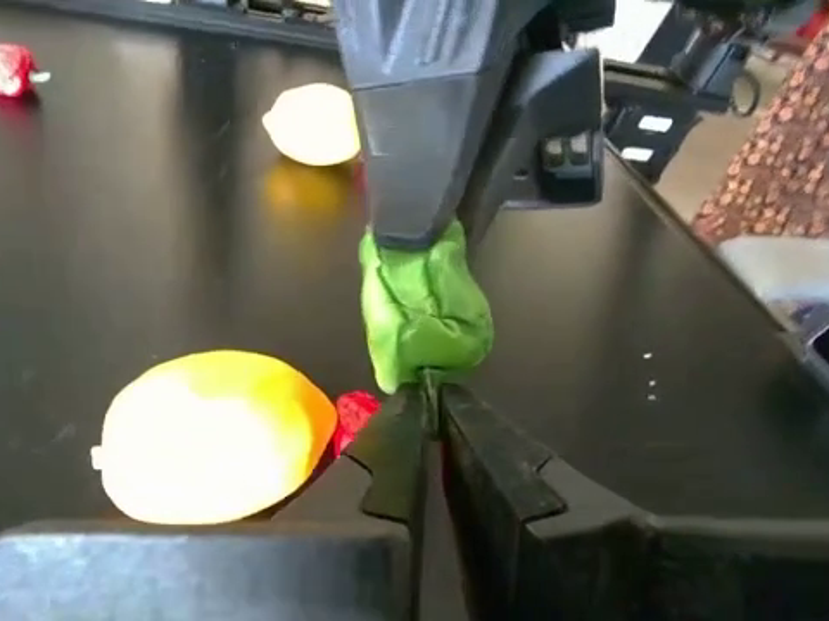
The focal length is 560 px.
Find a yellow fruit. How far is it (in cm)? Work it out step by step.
Pixel: (218, 425)
Opposite edges: (102, 437), (329, 437)
Apparent size = 329 - 102 = 227 px
Real size ≈ 7.2 cm
Distance = focal length · real size / apparent size = 560 · 7.2 / 227 = 17.8 cm
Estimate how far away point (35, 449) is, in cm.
20.5
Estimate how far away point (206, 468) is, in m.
0.17
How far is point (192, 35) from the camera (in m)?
0.49
